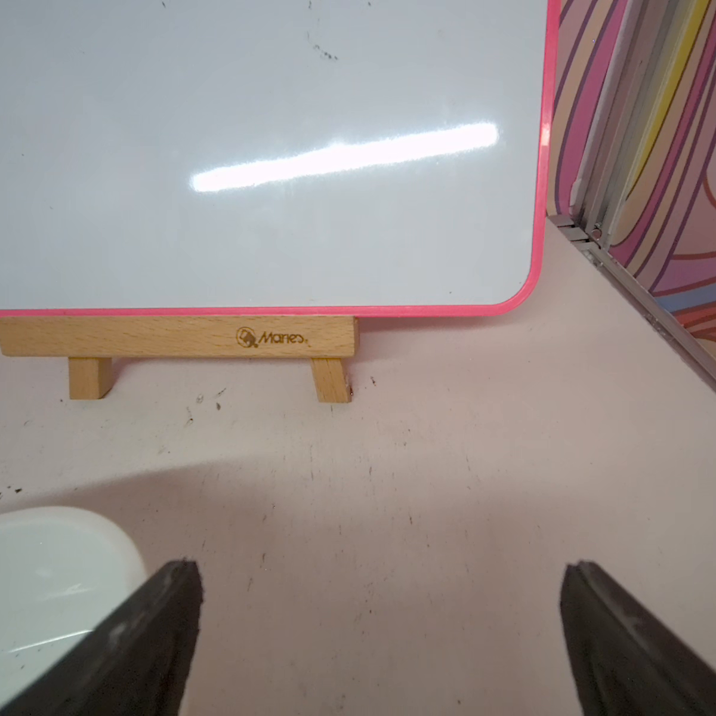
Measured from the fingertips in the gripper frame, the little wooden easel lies 16.1 cm to the left, 0.2 cm up and 12.8 cm forward.
